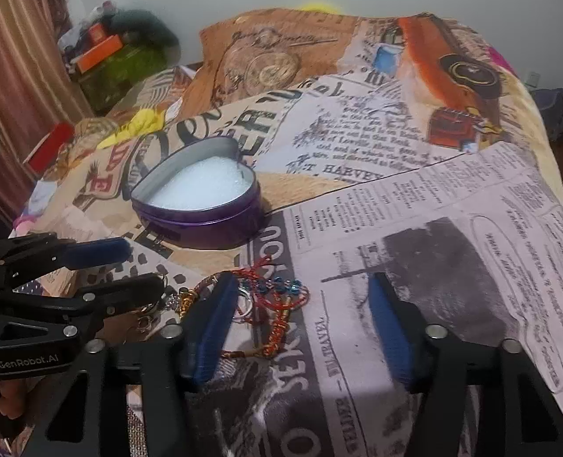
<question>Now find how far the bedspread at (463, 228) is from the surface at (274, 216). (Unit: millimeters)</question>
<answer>Around 135 millimeters.</answer>
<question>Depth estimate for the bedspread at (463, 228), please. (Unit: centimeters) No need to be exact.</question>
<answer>15 centimeters from the camera.</answer>
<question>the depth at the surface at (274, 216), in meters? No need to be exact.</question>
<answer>Around 0.20 meters.</answer>
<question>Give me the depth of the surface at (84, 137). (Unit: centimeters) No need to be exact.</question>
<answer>78 centimeters from the camera.</answer>
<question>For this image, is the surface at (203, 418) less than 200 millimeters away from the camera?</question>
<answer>yes</answer>
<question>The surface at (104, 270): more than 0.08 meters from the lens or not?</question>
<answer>yes</answer>
